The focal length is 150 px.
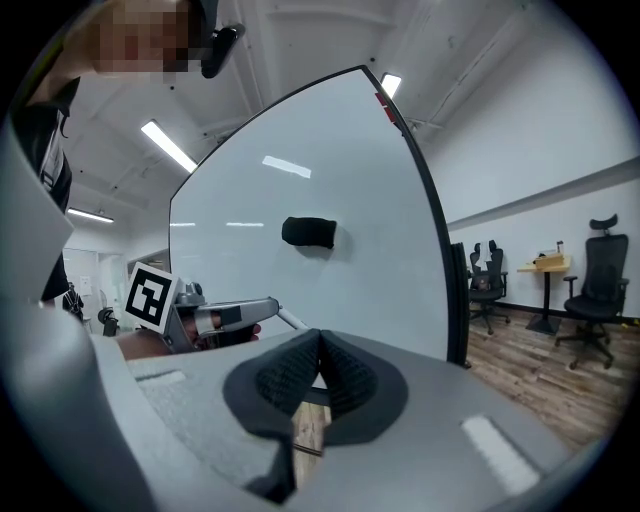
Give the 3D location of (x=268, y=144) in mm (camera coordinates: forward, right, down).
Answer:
(388, -160, -336)

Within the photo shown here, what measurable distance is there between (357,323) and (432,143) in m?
3.674

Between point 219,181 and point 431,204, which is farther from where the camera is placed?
point 219,181

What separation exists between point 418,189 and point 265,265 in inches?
15.26

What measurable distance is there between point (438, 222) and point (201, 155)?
3702 millimetres

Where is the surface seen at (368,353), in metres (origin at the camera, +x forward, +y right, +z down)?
(0.072, 0.026, 0.054)

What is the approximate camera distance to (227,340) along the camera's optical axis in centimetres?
16.7

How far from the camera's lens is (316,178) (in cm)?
32.8

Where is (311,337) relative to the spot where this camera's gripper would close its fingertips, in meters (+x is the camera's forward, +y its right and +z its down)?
(-0.011, 0.000, 0.004)

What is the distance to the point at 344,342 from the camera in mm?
87

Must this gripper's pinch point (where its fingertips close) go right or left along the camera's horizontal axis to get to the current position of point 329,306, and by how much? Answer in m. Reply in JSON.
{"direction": "right", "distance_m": 0.025}

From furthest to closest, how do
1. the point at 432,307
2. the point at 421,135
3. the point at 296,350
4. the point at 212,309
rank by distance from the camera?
the point at 421,135, the point at 432,307, the point at 212,309, the point at 296,350

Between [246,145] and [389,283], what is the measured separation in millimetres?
604

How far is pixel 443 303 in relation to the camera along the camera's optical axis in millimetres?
232

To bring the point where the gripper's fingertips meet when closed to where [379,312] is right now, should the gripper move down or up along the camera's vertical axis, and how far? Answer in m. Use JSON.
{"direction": "down", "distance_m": 0.061}

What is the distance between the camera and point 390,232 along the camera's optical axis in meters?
0.271

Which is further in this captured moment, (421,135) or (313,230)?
(421,135)

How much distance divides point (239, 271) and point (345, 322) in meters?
0.328

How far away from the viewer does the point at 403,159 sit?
25.9 cm

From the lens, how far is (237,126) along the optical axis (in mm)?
1974

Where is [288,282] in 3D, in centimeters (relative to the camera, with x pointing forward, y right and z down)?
(34.9, -7.7, 6.6)

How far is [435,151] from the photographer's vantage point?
2.178 m

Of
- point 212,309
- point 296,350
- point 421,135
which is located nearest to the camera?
point 296,350

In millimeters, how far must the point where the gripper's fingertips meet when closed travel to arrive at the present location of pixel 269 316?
111

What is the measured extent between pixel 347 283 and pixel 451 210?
321.4 cm

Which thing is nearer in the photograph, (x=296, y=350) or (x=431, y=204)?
(x=296, y=350)

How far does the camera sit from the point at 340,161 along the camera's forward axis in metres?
0.307
